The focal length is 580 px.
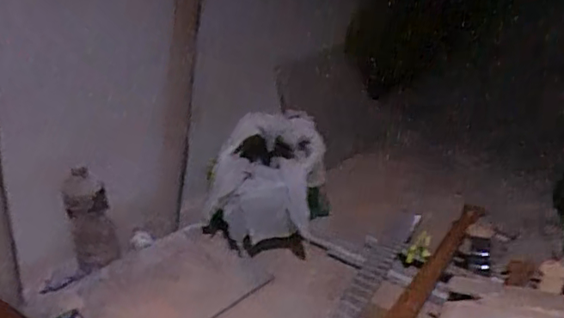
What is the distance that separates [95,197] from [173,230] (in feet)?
0.81

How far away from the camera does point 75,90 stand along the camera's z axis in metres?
1.43

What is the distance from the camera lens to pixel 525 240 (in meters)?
1.46

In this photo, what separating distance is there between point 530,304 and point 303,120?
0.73m

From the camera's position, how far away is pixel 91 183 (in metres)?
1.33

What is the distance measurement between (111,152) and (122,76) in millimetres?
196

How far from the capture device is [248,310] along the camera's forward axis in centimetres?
136.3

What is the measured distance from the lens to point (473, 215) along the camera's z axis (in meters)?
1.37

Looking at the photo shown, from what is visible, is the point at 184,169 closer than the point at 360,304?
No

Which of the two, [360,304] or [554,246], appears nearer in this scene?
[360,304]

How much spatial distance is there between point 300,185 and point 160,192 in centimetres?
36.5

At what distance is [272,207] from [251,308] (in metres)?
0.25

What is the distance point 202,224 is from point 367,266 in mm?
430

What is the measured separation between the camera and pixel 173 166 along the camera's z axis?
1479mm

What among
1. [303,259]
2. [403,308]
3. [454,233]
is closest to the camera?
[403,308]

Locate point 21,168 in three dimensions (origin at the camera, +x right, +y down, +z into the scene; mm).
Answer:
(-642, 24, 1426)

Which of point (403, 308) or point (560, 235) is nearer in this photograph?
point (403, 308)

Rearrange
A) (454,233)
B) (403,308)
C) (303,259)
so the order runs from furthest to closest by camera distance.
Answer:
(303,259) → (454,233) → (403,308)

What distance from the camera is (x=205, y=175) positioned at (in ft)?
4.82

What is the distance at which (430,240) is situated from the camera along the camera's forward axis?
4.460 feet

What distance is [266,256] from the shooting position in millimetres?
1433

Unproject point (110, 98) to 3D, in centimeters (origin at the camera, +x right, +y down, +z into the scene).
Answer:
(-41.5, -14.7, 139.7)

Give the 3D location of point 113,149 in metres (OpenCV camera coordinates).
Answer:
(-0.420, -0.025, 1.445)
